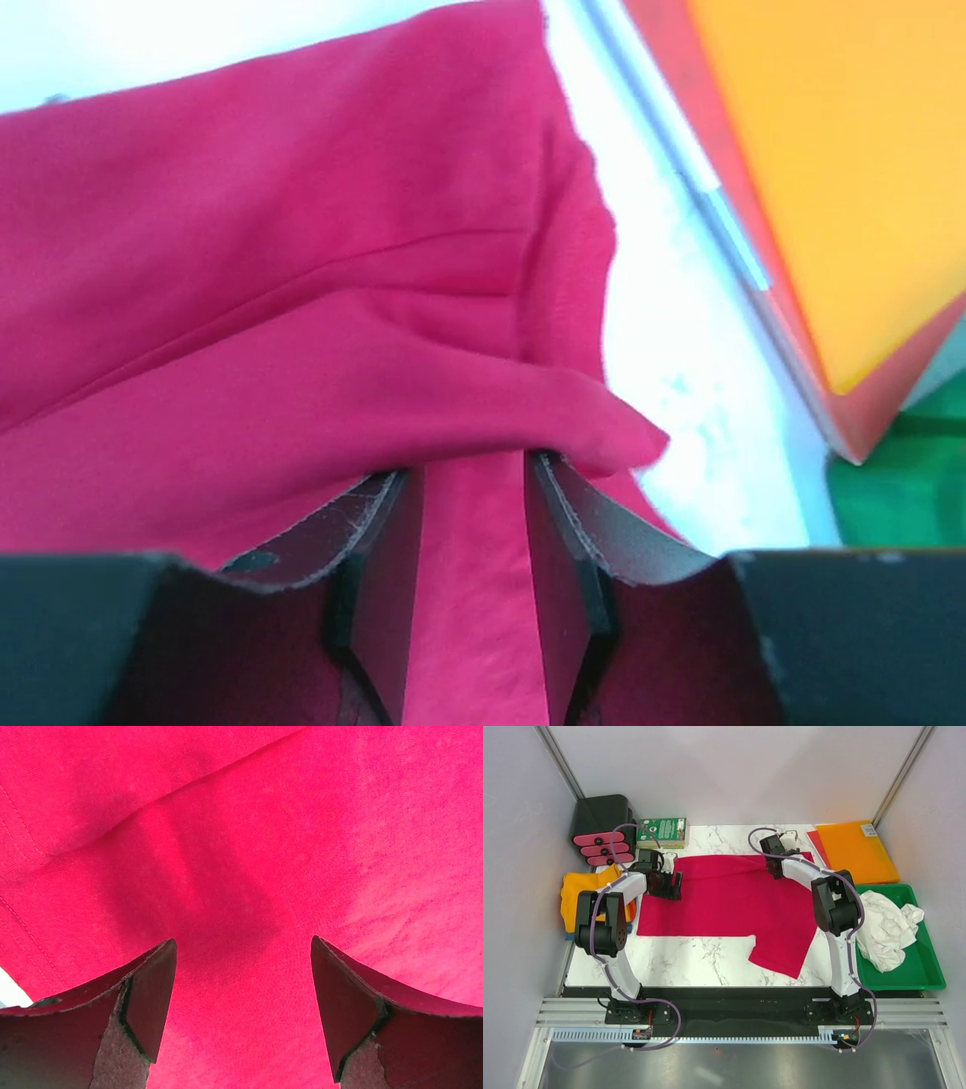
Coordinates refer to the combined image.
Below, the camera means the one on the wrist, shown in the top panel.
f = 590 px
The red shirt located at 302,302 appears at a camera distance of 0.157 m.
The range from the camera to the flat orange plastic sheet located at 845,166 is 0.229 m.
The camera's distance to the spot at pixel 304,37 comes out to 0.162 m.
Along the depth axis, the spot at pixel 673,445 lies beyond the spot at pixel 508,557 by 0.033 m.
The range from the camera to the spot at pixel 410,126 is 0.157 m.
